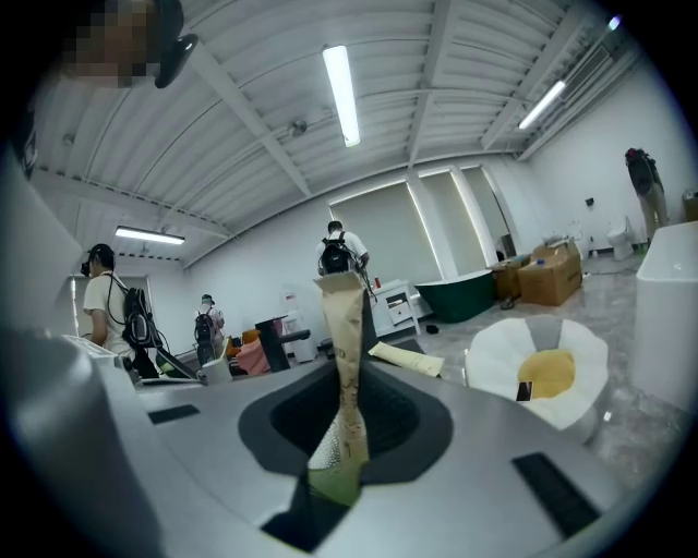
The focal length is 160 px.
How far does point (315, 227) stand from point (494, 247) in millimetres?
3341

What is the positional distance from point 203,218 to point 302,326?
257.5 cm

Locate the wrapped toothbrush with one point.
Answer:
(346, 327)

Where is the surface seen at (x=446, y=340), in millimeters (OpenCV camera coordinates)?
(1127, 726, 1709)

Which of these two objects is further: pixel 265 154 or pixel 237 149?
pixel 265 154

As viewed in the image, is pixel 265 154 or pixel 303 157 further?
pixel 303 157

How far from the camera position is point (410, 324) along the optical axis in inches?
86.08

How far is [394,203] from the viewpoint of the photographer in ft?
9.026

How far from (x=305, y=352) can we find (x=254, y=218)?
101.04 inches

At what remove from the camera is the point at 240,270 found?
2.881 meters

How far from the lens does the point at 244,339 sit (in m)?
2.746

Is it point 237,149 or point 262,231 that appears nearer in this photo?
point 237,149

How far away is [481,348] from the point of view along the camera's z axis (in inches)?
33.37

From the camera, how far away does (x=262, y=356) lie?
179.9 centimetres

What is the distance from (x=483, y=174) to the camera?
8.505 ft

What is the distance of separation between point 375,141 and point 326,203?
129.8 centimetres

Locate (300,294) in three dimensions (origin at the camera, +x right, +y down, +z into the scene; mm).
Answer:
(-866, 274, 2757)

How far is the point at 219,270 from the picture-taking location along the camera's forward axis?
115.58 inches
